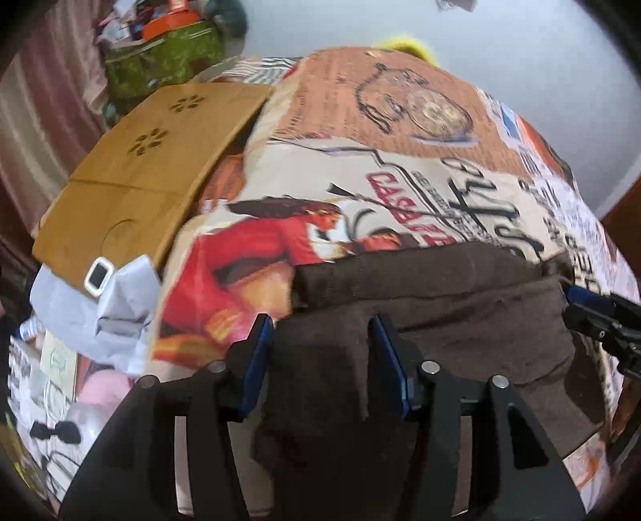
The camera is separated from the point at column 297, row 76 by 38.8 centimetres.
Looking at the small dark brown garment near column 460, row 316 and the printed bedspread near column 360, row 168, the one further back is the printed bedspread.
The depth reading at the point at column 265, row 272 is 14.1 centimetres.
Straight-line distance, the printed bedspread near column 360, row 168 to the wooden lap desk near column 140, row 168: 32.7 centimetres.
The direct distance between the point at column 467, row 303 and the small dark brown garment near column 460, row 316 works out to 1.0 centimetres.
